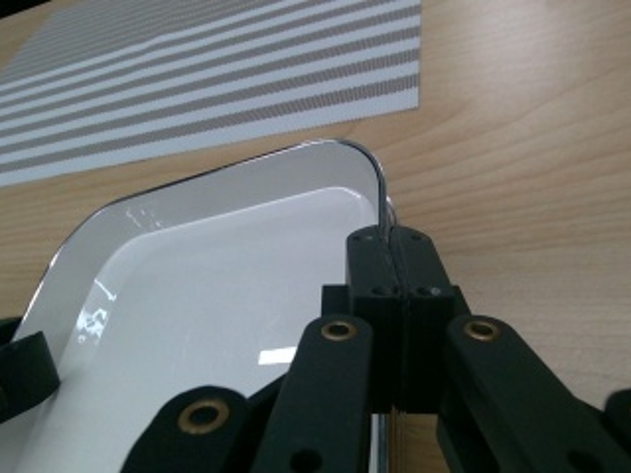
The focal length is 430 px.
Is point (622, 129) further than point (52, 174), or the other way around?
point (52, 174)

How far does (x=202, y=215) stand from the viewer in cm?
20.6

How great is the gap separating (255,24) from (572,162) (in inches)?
9.84

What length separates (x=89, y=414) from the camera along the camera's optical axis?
17.1 centimetres

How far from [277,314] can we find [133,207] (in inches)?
3.63

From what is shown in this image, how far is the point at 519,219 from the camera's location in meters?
0.15

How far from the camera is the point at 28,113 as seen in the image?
38.1 cm

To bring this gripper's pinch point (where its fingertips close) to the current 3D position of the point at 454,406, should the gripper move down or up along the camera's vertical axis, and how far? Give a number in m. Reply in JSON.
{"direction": "down", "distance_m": 0.023}

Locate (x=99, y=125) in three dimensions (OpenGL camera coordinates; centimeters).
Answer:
(-15.3, 8.0, -31.8)

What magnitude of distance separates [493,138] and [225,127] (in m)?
0.15

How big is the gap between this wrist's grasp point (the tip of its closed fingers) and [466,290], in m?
0.05

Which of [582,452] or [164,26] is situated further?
[164,26]

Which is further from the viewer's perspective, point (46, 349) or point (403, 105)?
point (403, 105)

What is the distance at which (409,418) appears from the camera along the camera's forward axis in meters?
0.11

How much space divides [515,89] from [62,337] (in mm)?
226

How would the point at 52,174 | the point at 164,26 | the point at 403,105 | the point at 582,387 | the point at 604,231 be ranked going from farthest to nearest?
1. the point at 164,26
2. the point at 52,174
3. the point at 403,105
4. the point at 604,231
5. the point at 582,387

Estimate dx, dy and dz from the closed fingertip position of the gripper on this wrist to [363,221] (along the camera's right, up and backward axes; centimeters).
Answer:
(0.1, 1.2, -5.7)

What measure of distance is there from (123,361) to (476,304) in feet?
0.46

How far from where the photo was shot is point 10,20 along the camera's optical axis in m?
0.59

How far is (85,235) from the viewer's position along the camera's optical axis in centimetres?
20.0

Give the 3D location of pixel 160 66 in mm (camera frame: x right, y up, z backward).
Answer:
(-117, 130, -337)

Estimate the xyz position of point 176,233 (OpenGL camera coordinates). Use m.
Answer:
(-0.065, 0.001, -0.209)

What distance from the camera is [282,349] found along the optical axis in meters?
0.15

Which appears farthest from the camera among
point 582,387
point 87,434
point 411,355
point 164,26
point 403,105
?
point 164,26

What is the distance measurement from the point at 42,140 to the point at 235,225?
9.07 inches

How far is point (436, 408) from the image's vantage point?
0.252ft

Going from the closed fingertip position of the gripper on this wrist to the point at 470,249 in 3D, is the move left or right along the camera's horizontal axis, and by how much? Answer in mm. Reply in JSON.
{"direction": "right", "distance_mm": 38}
